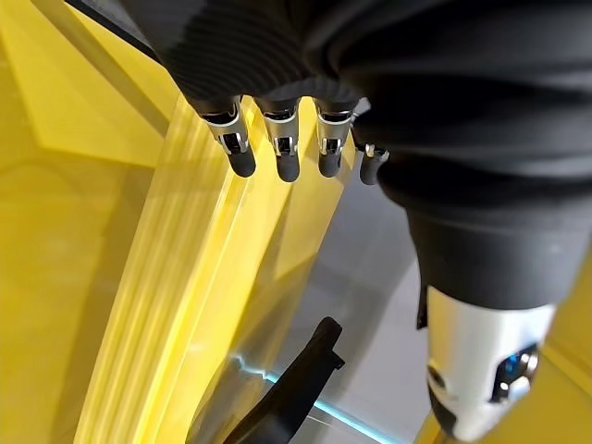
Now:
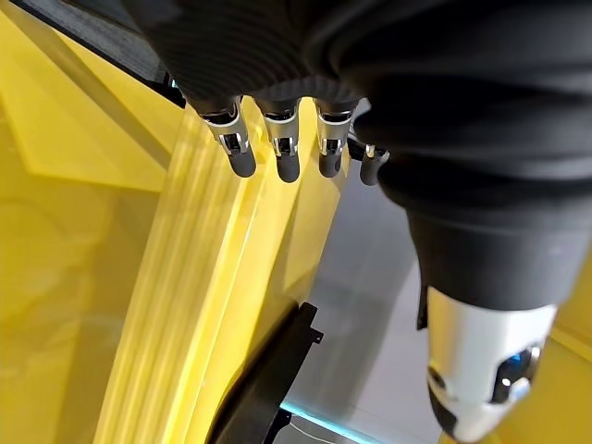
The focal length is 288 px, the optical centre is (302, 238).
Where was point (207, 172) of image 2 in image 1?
[196, 162]
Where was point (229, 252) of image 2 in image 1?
[215, 240]
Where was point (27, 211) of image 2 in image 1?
[37, 182]
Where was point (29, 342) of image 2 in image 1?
[37, 306]
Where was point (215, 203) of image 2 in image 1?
[202, 192]
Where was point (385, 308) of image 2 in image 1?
[383, 298]
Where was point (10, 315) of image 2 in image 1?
[20, 280]
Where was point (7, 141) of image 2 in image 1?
[19, 113]
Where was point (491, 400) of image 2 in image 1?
on the gripper
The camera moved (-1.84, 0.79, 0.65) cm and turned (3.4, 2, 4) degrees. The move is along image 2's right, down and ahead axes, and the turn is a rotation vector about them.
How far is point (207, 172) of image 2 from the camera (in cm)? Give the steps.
Match in image 1: (196, 162)
Lens distortion: small
With the camera's turn undone = (196, 162) rotated by (-3.4, -2, -4) degrees = (181, 187)
Shift in x = 181 − 207 = -26 px
Pixels from centre = 181 − 302 = -121 px
Depth = (focal length × move right − pixels from centre × move ahead) / shift = (288 × (-1.84) − (-121) × 0.65) / (-26) = (-529.92 − (-78.65)) / (-26) = -451.27 / (-26) = 17.4 cm
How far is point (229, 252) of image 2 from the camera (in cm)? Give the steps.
Match in image 1: (215, 240)
Lens distortion: small
With the camera's turn undone = (215, 240) rotated by (-3.4, -2, -4) degrees = (205, 264)
Shift in x = 205 − 229 = -24 px
Pixels from centre = 205 − 302 = -97 px
Depth = (focal length × move right − pixels from centre × move ahead) / shift = (288 × (-1.84) − (-97) × 0.65) / (-24) = (-529.92 − (-63.05)) / (-24) = -466.87 / (-24) = 19.5 cm
